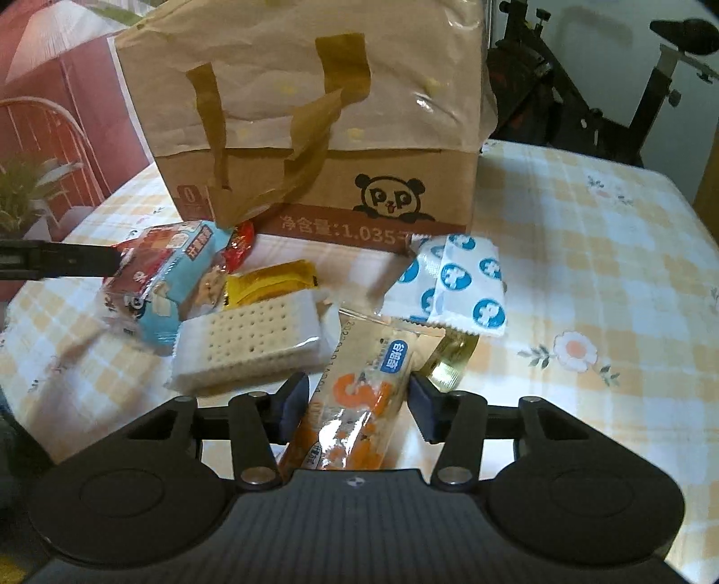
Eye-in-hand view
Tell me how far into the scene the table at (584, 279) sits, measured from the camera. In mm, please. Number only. 204
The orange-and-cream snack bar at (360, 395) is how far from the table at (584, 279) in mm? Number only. 194
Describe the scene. A black gripper is around a clear-and-orange snack packet on a table with a pale checked, floral cloth. Other wrapped snacks lie nearby, including crackers in clear wrap and white packets with blue circles. Behind them is a brown cardboard box with a panda printed on it, and an exercise bike stands in the background.
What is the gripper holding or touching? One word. Snack
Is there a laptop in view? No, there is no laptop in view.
